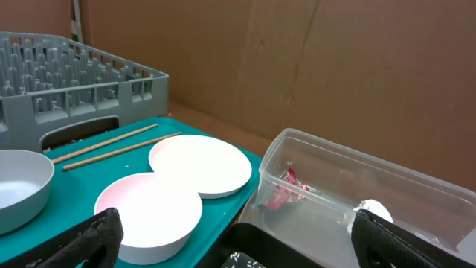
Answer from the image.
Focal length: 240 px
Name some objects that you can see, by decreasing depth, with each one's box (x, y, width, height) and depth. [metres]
gray dish rack: [0, 32, 168, 120]; 0.597 m
white plate: [149, 135, 103, 64]; 0.455 m
clear plastic container: [239, 129, 237, 139]; 0.454 m
teal mat: [0, 118, 261, 150]; 0.331 m
white bowl: [0, 150, 54, 84]; 0.320 m
white bowl: [94, 173, 108, 92]; 0.314 m
black plastic tray: [195, 223, 129, 45]; 0.296 m
red candy wrapper: [266, 168, 43, 42]; 0.291 m

